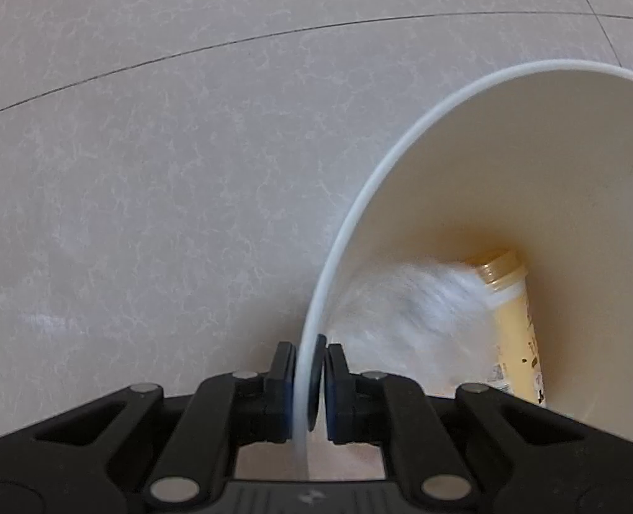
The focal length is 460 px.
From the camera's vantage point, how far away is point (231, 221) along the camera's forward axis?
1.257 feet

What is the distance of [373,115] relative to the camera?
0.402 m

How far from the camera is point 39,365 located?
0.359 meters

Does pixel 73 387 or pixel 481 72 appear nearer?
pixel 73 387

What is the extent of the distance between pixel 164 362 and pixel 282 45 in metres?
0.310

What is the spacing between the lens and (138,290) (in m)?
0.372

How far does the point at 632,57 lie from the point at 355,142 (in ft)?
1.278

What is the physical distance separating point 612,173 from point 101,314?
0.386 m

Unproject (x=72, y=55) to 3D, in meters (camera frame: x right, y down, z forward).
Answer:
(-0.259, -0.211, 0.403)

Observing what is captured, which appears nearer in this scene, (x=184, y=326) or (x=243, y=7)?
(x=184, y=326)

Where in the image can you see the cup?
[515,318]

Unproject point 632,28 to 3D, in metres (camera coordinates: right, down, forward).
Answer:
(0.414, -0.295, 0.439)

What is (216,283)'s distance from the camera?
14.77 inches

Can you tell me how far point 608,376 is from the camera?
0.234 m

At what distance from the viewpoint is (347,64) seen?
40.9 cm

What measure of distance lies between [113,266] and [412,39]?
357mm

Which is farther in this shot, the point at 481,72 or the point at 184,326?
the point at 481,72

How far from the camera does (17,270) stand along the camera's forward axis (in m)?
0.370
